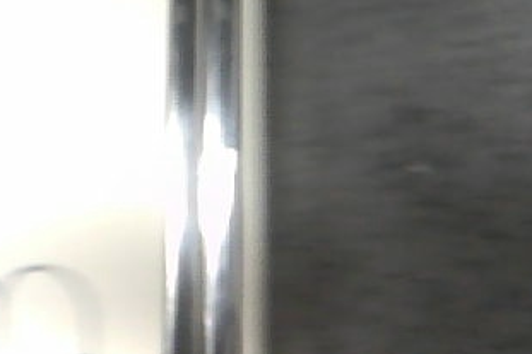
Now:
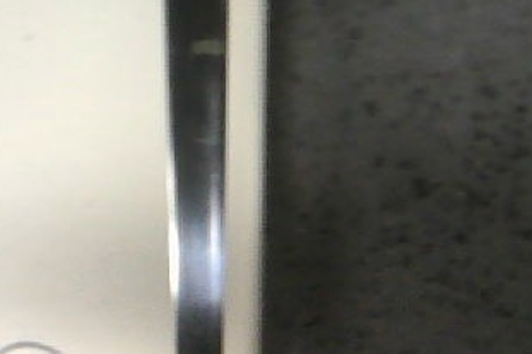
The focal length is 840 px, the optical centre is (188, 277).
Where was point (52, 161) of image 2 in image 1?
[65, 85]
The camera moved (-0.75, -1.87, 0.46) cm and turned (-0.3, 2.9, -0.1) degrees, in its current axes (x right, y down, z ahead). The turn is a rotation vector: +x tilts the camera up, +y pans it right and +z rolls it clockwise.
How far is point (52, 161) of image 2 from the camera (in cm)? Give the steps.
In image 1: (65, 85)
Lens distortion: small
Corrected for the turn = (65, 85) rotated by (0.3, -2.9, 0.1) degrees = (21, 78)
Disparity in y = 78 - 161 = -83 px
Pixels from centre = 78 - 277 = -199 px
Depth = (focal length × move down - pixels from centre × move ahead) / disparity = (840 × (-1.87) - (-199) × 0.46) / (-83) = (-1570.8 - (-91.54)) / (-83) = -1479.26 / (-83) = 17.8 cm
